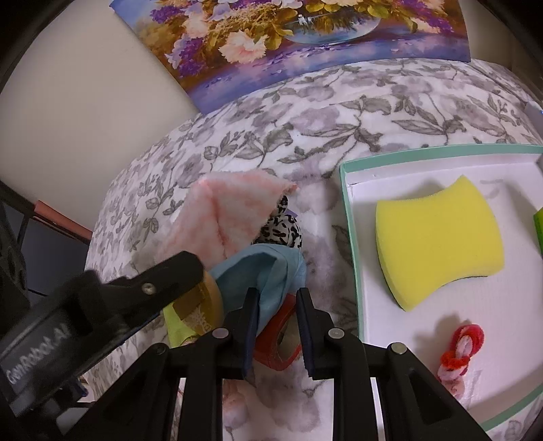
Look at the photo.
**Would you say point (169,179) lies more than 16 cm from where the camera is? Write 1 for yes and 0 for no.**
1

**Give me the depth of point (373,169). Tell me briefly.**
Judging by eye, point (373,169) is 15.5 cm from the camera.

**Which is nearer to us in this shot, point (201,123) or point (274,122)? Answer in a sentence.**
Of point (201,123) and point (274,122), the one in front from the camera's view is point (274,122).

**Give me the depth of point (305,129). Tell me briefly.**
The distance between the lens and point (305,129) is 22.1 cm.

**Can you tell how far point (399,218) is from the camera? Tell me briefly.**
Judging by eye, point (399,218) is 11.9 cm from the camera.

